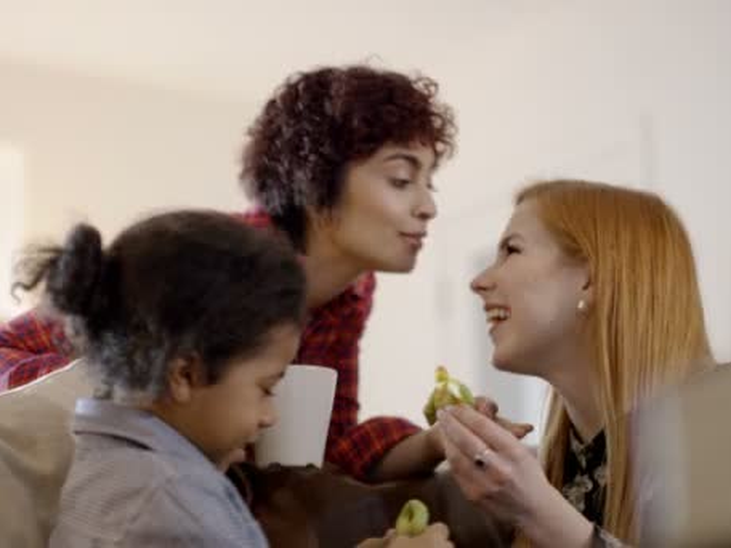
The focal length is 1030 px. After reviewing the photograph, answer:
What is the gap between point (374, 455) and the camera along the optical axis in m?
1.32

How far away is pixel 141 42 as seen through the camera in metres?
3.55

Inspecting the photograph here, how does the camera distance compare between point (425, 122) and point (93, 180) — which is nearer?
point (425, 122)

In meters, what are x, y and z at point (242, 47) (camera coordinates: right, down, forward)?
(-0.43, -0.80, 3.63)

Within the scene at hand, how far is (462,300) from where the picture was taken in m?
3.54

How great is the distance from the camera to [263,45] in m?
3.62

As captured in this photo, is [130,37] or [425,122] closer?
[425,122]

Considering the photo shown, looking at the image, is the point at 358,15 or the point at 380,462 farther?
the point at 358,15

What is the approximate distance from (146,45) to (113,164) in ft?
1.56

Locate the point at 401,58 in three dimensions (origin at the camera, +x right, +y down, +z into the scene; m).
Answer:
(0.13, -0.78, 3.73)

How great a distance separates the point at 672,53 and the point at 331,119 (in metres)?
1.55

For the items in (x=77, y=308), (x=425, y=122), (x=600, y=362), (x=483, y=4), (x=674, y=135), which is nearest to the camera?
(x=77, y=308)

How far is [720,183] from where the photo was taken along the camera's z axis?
260 cm

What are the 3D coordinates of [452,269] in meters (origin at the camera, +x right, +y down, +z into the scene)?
(0.31, -0.01, 3.63)

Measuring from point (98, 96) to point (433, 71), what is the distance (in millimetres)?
1235

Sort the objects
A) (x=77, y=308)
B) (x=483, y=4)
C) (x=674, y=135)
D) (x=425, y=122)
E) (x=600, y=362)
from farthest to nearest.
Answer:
(x=483, y=4), (x=674, y=135), (x=425, y=122), (x=600, y=362), (x=77, y=308)

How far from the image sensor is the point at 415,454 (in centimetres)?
127

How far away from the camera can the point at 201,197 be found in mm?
3986

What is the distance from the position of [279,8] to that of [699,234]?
4.98ft

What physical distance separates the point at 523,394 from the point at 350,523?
2080mm

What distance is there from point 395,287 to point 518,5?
3.88ft

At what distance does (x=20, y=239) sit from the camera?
361 centimetres

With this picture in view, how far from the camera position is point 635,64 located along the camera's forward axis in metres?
2.92
